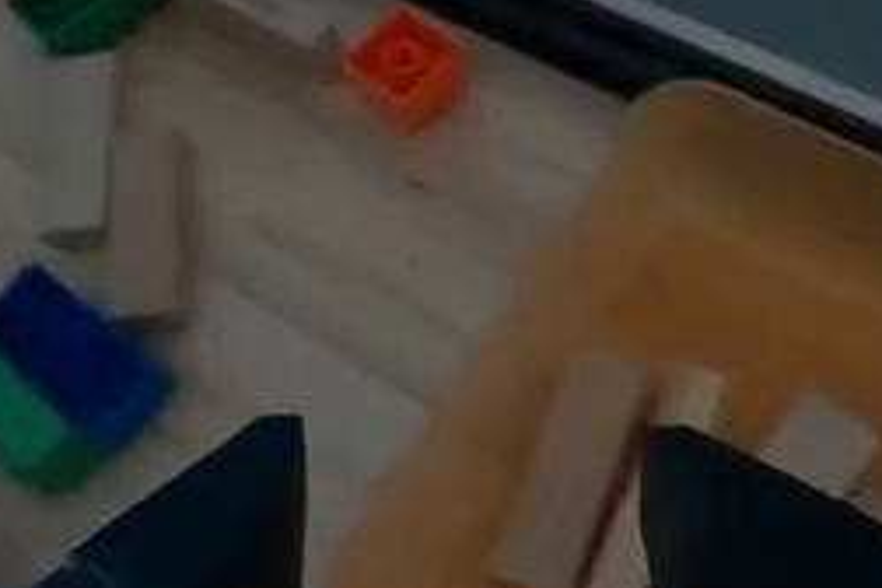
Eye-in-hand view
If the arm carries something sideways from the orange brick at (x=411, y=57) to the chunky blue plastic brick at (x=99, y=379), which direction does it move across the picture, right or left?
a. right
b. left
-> b. left
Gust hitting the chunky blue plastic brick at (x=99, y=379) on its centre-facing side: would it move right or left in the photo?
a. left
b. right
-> a. left
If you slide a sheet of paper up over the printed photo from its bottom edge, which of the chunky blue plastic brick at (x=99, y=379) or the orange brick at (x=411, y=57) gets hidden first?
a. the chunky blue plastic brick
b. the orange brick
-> a. the chunky blue plastic brick
